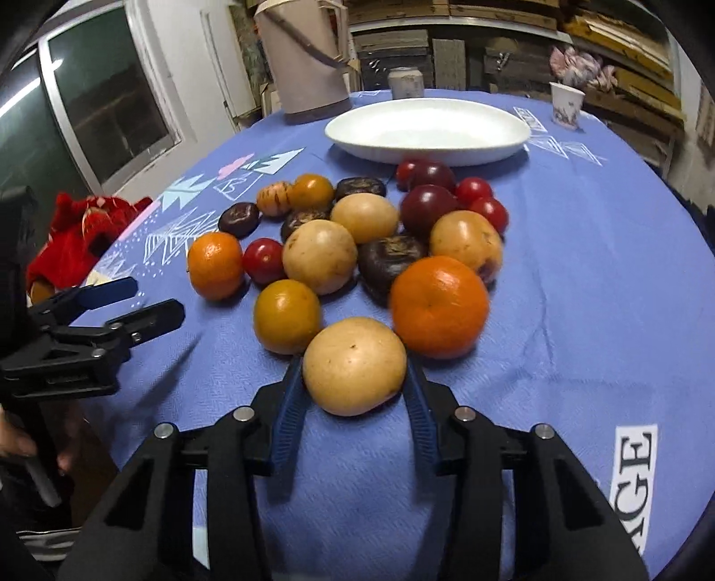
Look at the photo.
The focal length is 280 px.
Query: Depth reading at the blue tablecloth at (581, 250)? A rough figure will do. Reply in plain English.
Result: Measured from the camera, the blue tablecloth at (581, 250) is 149 mm away.
Query: camera to the big orange at (440, 306) distance pls
A rough figure will do. Reply in plain English.
Result: The distance from the camera to the big orange at (440, 306) is 105 mm.
Query: Hey, which is nearer the camera, point (369, 297) or the empty white oval plate at (429, 129)? Reply in plain English.
Result: In the comparison between point (369, 297) and the empty white oval plate at (429, 129), the closer to the camera is point (369, 297).
Query: What's the depth of point (300, 393) in this frame? A rough figure will do. Reply in plain English.
Result: From the lens, point (300, 393) is about 110 mm away.
Query: Looking at this photo, what's the depth of point (138, 166)? A rough figure will do. Reply in plain English.
Result: The camera's distance to point (138, 166) comes out to 946 mm.
